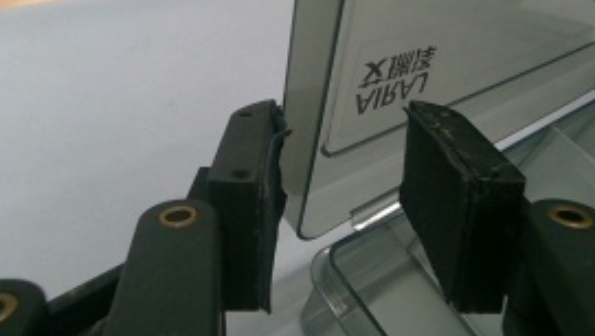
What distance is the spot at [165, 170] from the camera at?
0.165 meters
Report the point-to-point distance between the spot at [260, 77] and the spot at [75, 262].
0.104 meters
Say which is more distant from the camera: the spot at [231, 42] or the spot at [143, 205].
the spot at [231, 42]
